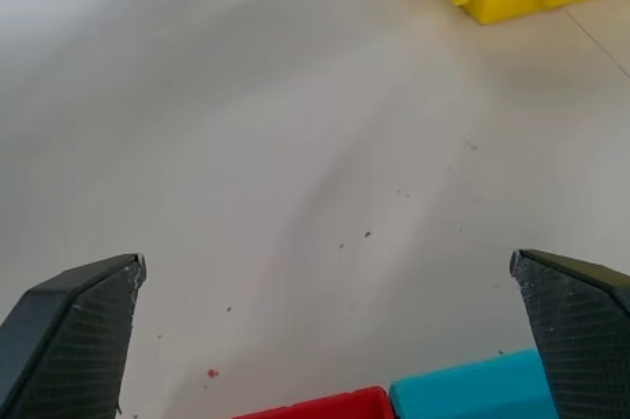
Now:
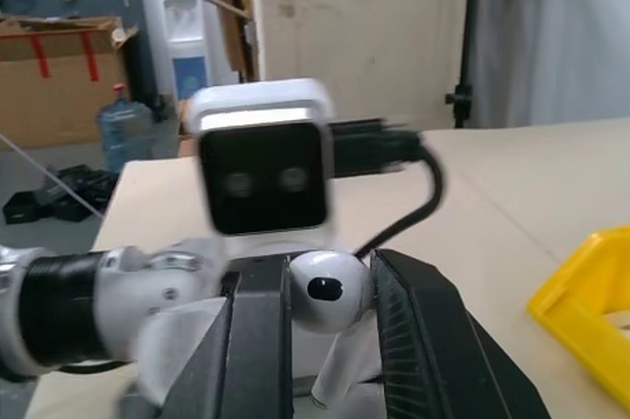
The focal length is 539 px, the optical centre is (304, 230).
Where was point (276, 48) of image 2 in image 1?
out of view
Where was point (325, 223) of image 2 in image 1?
out of view
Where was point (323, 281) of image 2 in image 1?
moved
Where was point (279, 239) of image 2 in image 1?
out of view
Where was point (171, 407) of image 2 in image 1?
on the gripper
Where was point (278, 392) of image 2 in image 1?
on the gripper
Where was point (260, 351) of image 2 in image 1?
on the gripper
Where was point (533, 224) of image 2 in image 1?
out of view
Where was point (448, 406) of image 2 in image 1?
on the gripper
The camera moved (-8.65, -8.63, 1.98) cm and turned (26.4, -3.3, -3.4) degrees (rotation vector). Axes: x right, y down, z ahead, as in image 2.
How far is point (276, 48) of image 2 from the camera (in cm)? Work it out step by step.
Same point in image 1: out of view, so can't triangulate
Depth by eye ≈ 113.2 cm
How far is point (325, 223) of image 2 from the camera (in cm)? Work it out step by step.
Same point in image 1: out of view, so can't triangulate
Depth by eye ≈ 18.8 cm
